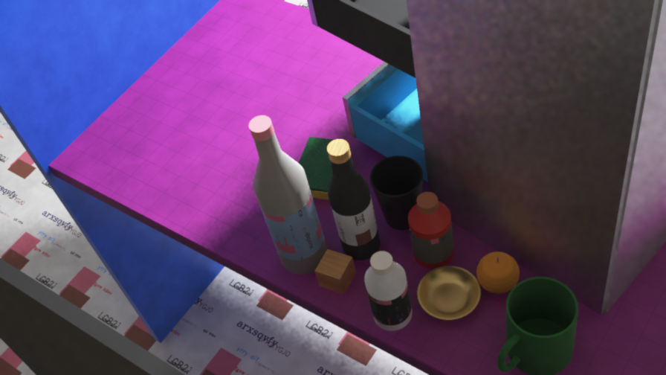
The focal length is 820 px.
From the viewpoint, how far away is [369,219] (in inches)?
47.75

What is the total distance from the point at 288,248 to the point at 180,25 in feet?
2.17

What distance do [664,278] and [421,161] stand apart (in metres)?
0.39

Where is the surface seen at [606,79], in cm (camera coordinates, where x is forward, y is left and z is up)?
(83.7, -27.7, 10.9)

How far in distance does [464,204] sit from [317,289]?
0.26 metres

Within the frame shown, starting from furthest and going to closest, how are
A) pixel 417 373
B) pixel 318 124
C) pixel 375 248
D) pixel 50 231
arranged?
1. pixel 50 231
2. pixel 417 373
3. pixel 318 124
4. pixel 375 248

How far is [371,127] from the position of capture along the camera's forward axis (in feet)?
4.41

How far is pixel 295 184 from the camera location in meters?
1.13

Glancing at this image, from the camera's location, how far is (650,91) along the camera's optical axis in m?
0.83

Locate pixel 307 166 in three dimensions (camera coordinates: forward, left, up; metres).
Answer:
(1.378, 0.043, 0.035)

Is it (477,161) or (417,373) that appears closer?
(477,161)

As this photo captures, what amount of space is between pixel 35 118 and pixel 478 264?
0.81 m

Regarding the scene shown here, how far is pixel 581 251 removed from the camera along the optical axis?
1080mm

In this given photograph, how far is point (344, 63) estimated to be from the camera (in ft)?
5.12

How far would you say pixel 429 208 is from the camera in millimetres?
1154

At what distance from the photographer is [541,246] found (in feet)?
3.76

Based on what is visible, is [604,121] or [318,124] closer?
[604,121]

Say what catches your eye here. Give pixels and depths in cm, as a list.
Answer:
- bottle [351, 204]: 116.8 cm
- bowl [449, 292]: 120.9 cm
